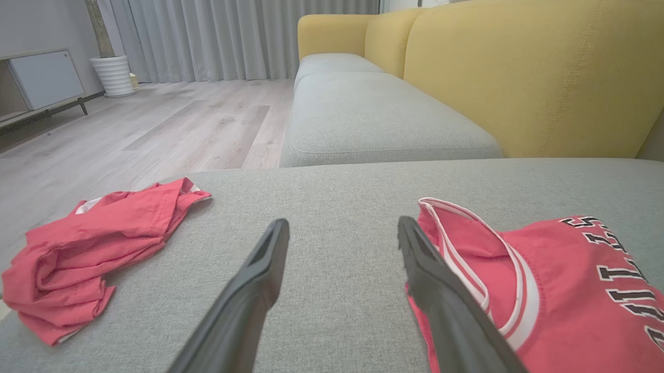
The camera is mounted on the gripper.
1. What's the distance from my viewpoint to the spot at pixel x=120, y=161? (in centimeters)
143.8 centimeters.
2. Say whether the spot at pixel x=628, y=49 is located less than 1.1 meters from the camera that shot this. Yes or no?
Yes.
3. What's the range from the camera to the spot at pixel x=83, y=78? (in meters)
2.624 meters.
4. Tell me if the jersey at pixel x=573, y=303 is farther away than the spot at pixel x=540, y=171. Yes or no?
No.
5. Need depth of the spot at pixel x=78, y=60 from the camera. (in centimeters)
257.2 centimeters.
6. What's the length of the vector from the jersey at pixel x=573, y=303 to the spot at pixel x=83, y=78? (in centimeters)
368.2 centimeters.
